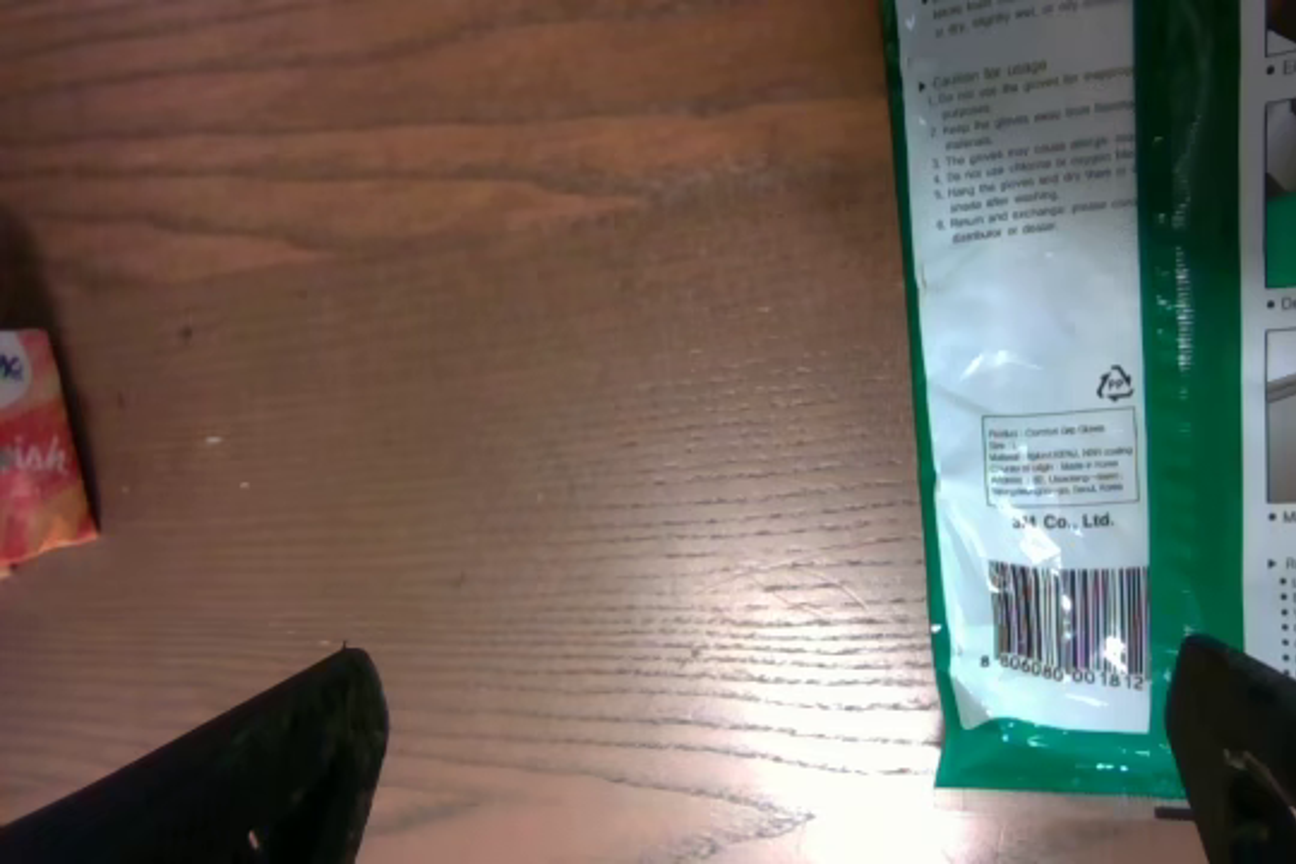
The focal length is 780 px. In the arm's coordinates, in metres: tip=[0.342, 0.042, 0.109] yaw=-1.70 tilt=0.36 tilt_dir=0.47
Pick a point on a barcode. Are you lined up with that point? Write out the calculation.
Barcode: at (1069, 613)
Where the gripper would land: (854, 499)
Offset right in the picture ≈ 0.054 m
Offset up in the picture ≈ -0.023 m
Picture right, in the arm's axes = (cos(yaw), sin(yaw)) = (cos(-1.70), sin(-1.70)) = (-0.129, -0.992)
Picture up, in the arm's axes = (-sin(yaw), cos(yaw)) = (0.992, -0.129)
Move = offset right × picture right + offset up × picture up = 0.054 × (-0.129, -0.992) + (-0.023) × (0.992, -0.129) = (-0.030, -0.051) m
Target = tip + move = (0.342, 0.042) + (-0.030, -0.051) = (0.312, -0.009) m
Length of the move = √((-0.030)² + (-0.051)²) = 0.059 m
Lined up (within 0.02 m)? 0.059 ≥ 0.02, so no
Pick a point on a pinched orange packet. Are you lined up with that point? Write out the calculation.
Pinched orange packet: at (44, 507)
Where the gripper would land: (854, 499)
Offset right in the picture ≈ -0.262 m
Offset up in the picture ≈ -0.013 m
Picture right, in the arm's axes = (cos(yaw), sin(yaw)) = (cos(-1.70), sin(-1.70)) = (-0.129, -0.992)
Picture up, in the arm's axes = (-sin(yaw), cos(yaw)) = (0.992, -0.129)
Move = offset right × picture right + offset up × picture up = -0.262 × (-0.129, -0.992) + (-0.013) × (0.992, -0.129) = (0.021, 0.262) m
Target = tip + move = (0.342, 0.042) + (0.021, 0.262) = (0.363, 0.304) m
Length of the move = √(0.021² + 0.262²) = 0.263 m
Lined up (within 0.02 m)? 0.263 ≥ 0.02, so no
